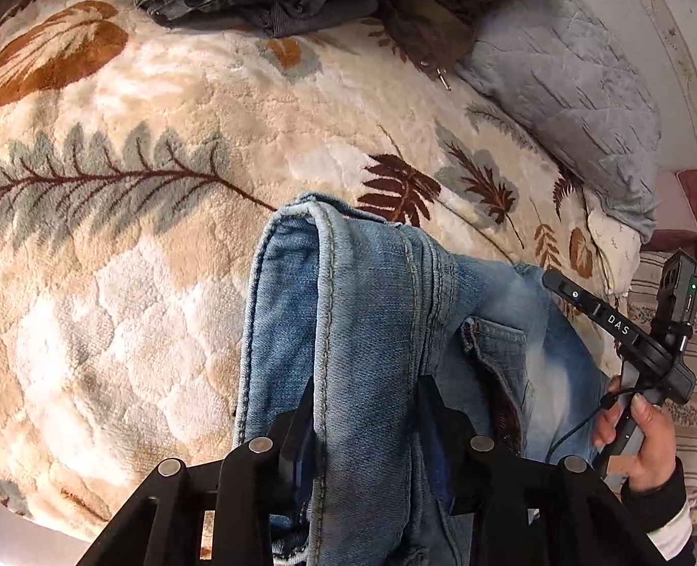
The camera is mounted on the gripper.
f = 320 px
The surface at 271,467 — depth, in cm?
Somewhere near 7.1 cm.

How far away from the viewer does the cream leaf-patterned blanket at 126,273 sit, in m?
Roughly 0.113 m from the viewpoint.

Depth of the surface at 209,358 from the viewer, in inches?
The depth is 4.8 in.

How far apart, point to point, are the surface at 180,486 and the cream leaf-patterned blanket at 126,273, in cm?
Straight line: 9.3 cm.

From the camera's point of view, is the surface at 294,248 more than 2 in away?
yes

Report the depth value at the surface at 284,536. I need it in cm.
The depth is 9.6 cm.

